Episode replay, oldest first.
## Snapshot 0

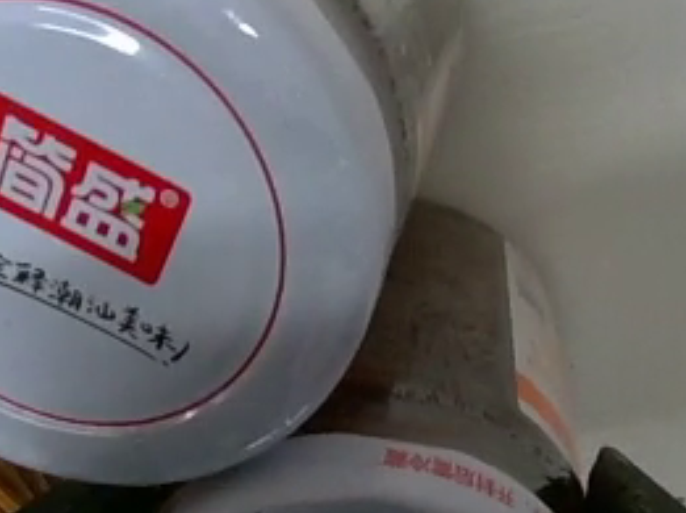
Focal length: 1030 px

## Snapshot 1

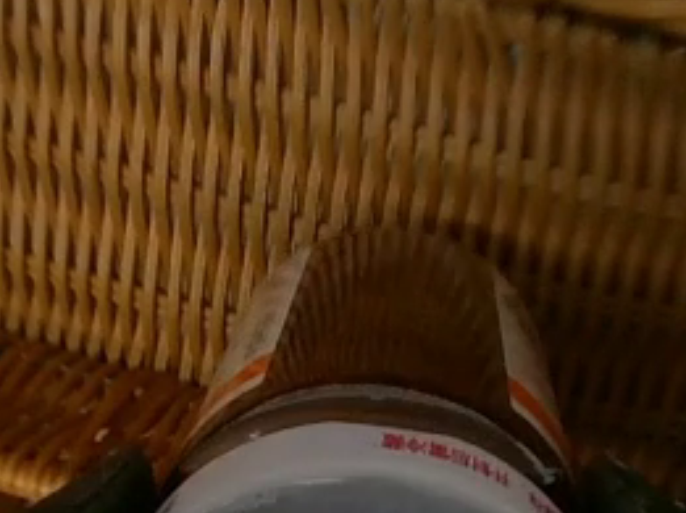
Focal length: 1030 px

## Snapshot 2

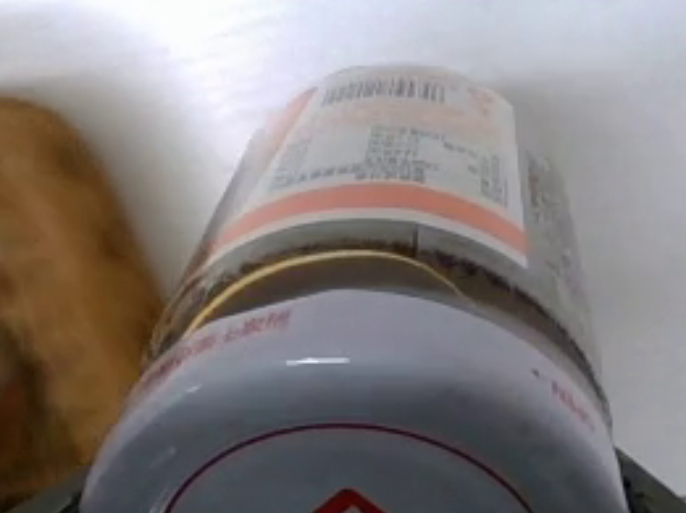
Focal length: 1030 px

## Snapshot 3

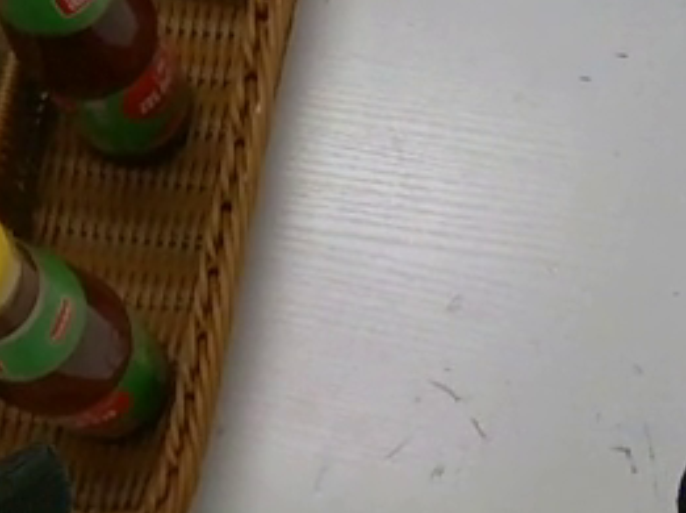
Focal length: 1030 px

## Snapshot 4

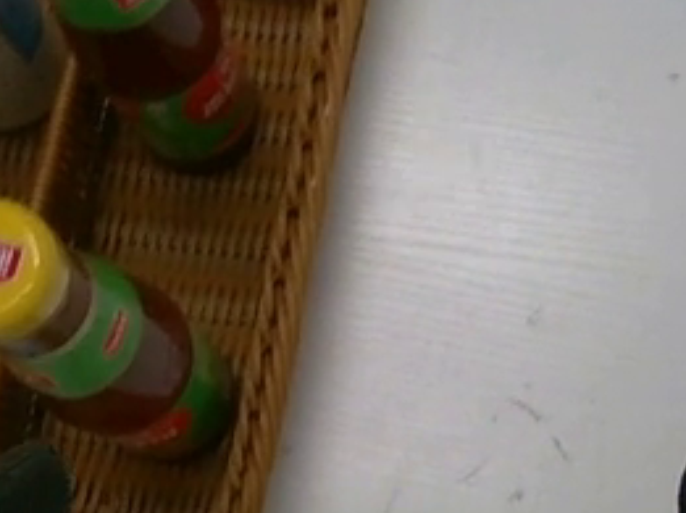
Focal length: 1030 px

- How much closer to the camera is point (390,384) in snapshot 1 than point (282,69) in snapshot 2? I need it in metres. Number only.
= 0.142
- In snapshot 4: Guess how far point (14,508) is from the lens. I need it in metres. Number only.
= 0.132
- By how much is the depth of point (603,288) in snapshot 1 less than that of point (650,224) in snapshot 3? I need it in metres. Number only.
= 0.255
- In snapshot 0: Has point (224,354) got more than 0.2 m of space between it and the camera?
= Nope.
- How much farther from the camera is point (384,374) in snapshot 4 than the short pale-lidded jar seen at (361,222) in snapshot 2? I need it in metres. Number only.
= 0.302
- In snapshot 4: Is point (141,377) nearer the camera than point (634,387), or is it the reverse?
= point (141,377)
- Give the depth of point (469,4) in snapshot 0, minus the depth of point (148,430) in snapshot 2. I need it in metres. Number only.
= 0.067
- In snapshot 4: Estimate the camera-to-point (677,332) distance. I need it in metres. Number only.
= 0.427
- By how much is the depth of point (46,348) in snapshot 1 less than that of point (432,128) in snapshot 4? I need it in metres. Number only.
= 0.198
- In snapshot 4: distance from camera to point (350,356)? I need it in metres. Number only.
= 0.435
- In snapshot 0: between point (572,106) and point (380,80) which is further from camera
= point (572,106)
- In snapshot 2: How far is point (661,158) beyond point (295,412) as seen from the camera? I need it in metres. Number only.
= 0.161
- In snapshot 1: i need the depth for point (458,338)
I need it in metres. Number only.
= 0.149
